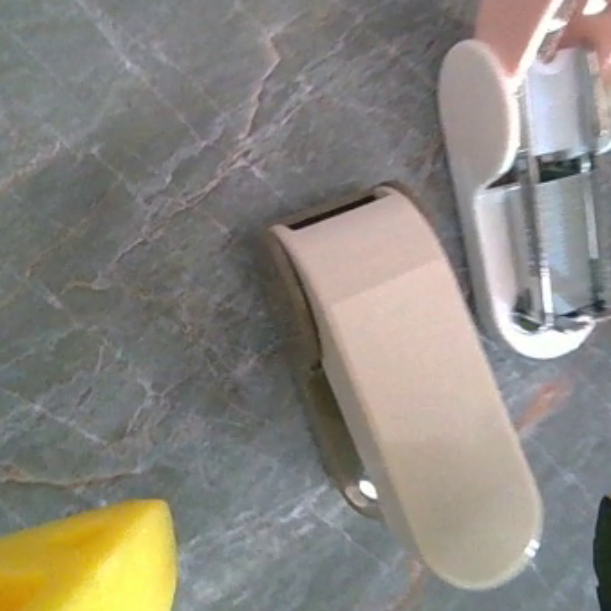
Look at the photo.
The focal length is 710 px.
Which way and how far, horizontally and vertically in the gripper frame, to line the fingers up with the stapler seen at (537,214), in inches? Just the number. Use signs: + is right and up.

[1.1, 0.9]

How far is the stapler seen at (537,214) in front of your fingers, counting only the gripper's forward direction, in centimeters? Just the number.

5.7

